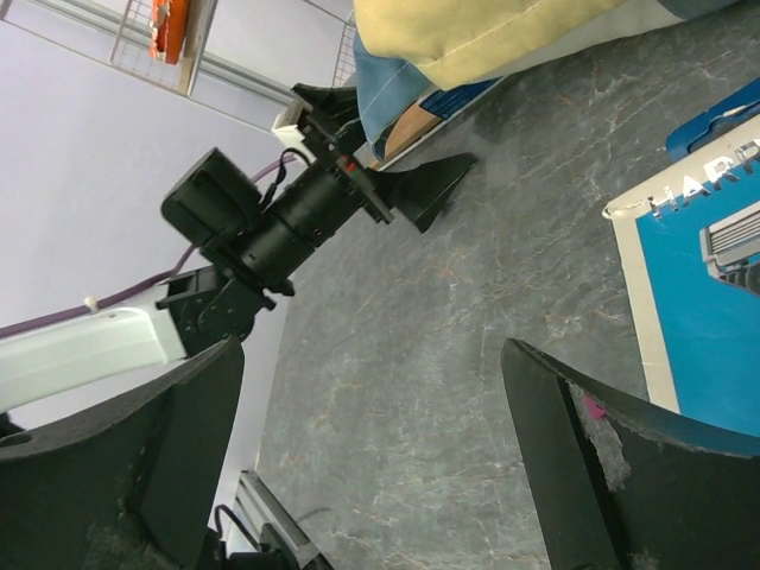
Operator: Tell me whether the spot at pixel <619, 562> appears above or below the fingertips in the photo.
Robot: below
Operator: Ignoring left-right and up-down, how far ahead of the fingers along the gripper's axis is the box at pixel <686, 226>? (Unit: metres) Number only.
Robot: 0.066
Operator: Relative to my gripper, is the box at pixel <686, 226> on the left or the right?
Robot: right
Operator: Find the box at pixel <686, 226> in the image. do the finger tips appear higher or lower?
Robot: lower
